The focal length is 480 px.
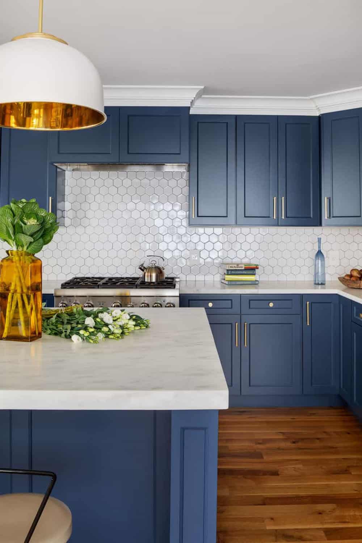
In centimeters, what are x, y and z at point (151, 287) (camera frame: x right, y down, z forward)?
(-22, 13, 365)

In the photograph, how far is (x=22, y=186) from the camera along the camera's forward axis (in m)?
3.88

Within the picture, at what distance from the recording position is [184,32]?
110 inches

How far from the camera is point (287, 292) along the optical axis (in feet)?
12.4

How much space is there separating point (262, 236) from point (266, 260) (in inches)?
8.6

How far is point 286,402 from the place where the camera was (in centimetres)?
390

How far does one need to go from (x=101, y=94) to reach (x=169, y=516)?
1307 millimetres

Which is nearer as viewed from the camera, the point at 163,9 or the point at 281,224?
the point at 163,9

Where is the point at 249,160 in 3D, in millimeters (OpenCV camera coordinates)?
(572, -933, 4012)

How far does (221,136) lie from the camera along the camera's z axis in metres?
4.00

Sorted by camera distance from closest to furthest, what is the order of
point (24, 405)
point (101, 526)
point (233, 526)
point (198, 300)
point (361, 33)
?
1. point (24, 405)
2. point (101, 526)
3. point (233, 526)
4. point (361, 33)
5. point (198, 300)

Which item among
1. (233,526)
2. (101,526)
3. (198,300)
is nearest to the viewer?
(101,526)

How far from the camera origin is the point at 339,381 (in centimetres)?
382

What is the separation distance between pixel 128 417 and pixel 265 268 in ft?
9.83

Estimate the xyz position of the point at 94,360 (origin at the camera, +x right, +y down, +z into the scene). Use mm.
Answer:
(-267, 275, 1474)

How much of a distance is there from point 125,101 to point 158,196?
2.80 ft

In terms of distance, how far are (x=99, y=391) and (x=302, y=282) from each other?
3.38 meters

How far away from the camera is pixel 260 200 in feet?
13.2

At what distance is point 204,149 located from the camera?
13.1 feet

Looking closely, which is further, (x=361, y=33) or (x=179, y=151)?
(x=179, y=151)

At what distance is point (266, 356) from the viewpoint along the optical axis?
3.84m

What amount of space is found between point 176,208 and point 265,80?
131cm

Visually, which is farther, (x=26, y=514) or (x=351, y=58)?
(x=351, y=58)
